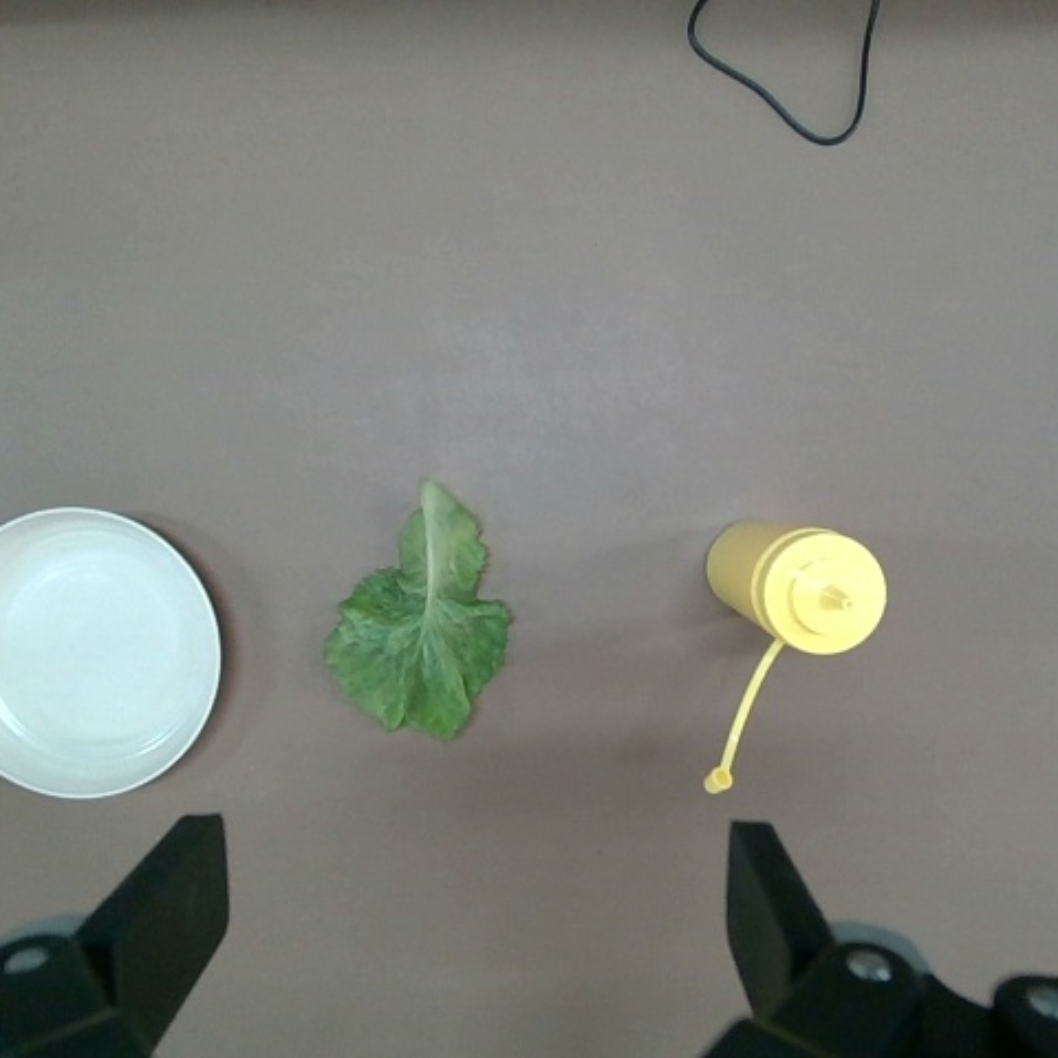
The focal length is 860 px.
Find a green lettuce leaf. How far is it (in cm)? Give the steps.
Position in the image: (422, 629)
Edges: (369, 715), (483, 545)
Size in pixels = √((483 - 369)² + (715 - 545)²) = 205 px
True size ≈ 14.2 cm
Distance from the camera = focal length × true size / size in pixels = 860 × 14.2 / 205 = 59.6 cm
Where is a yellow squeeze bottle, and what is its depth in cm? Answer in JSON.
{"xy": [799, 591], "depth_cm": 41.9}
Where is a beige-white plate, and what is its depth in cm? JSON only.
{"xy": [76, 651], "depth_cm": 59.0}
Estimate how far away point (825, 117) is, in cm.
57.6
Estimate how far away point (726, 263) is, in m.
0.580
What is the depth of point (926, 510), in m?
0.586
